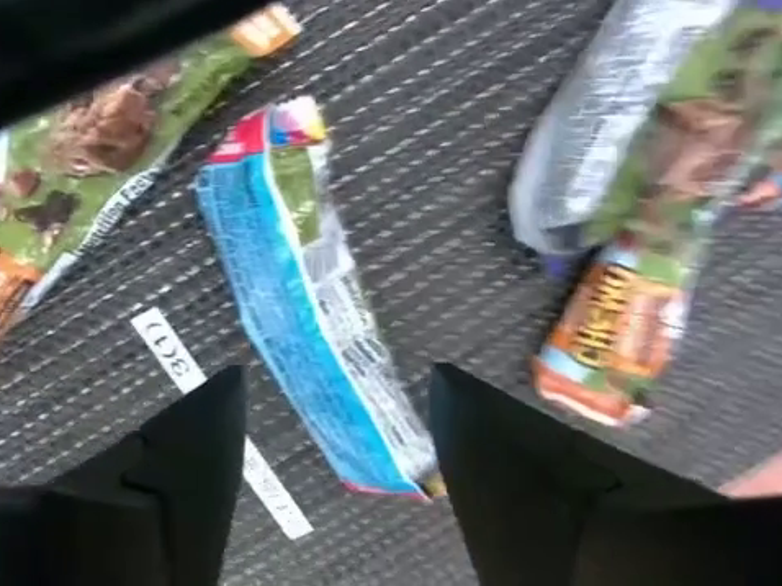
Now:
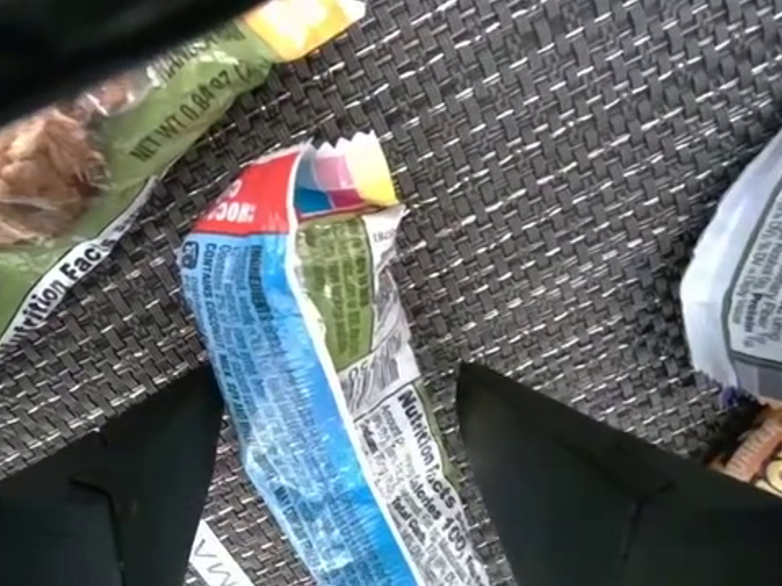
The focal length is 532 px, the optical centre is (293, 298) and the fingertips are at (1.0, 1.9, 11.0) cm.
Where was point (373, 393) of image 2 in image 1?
[324, 273]
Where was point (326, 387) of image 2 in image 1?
[293, 257]
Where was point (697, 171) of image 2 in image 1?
[517, 123]
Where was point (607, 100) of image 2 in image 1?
[456, 80]
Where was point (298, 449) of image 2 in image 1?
[277, 306]
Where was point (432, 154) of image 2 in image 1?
[349, 117]
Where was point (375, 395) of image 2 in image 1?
[325, 275]
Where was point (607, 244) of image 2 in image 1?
[468, 173]
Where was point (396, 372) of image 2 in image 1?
[337, 262]
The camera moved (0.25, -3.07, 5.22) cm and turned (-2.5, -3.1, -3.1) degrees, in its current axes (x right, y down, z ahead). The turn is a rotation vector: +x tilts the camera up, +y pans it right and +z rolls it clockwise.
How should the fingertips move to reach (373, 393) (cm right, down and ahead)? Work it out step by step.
In image 1: (324, 273)
Lens distortion: small
Without the rotation = (324, 273) rotated by (2.5, 3.1, 3.1) degrees = (355, 252)
Parallax in y = 252 - 393 = -141 px
Pixels from centre = 252 - 298 = -46 px
Depth = (focal length * move down - pixels from centre * move ahead) / parallax = (532 * (-3.07) - (-46) * 5.22) / (-141) = (-1633.24 - (-240.12)) / (-141) = -1393.12 / (-141) = 9.9 cm
Right of the camera = (x - centre x) * depth / focal length = (373 - 293) * 9.9 / 532 = 1.5 cm
Down from the camera = (y - centre y) * depth / focal length = (393 - 298) * 9.9 / 532 = 1.8 cm
Offset = (right, down, depth) - fingertips = (1.5, 1.8, 9.9) - (1.0, 1.9, 11.0) = (0.5, -0.1, -1.1) cm
If I closed now, would that point be between the fingertips? yes
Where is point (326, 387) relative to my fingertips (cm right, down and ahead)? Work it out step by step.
In image 1: (293, 257)
Lens distortion: small
Without the rotation = (293, 257) rotated by (2.5, 3.1, 3.1) degrees = (325, 234)
Parallax in y = 234 - 387 = -153 px
Pixels from centre = 234 - 298 = -64 px
Depth = (focal length * move down - pixels from centre * move ahead) / parallax = (532 * (-3.07) - (-64) * 5.22) / (-153) = (-1633.24 - (-334.08)) / (-153) = -1299.16 / (-153) = 8.5 cm
Right of the camera = (x - centre x) * depth / focal length = (326 - 293) * 8.5 / 532 = 0.5 cm
Down from the camera = (y - centre y) * depth / focal length = (387 - 298) * 8.5 / 532 = 1.4 cm
Offset = (right, down, depth) - fingertips = (0.5, 1.4, 8.5) - (1.0, 1.9, 11.0) = (-0.5, -0.5, -2.5) cm
If I closed now, would that point be between the fingertips? maybe
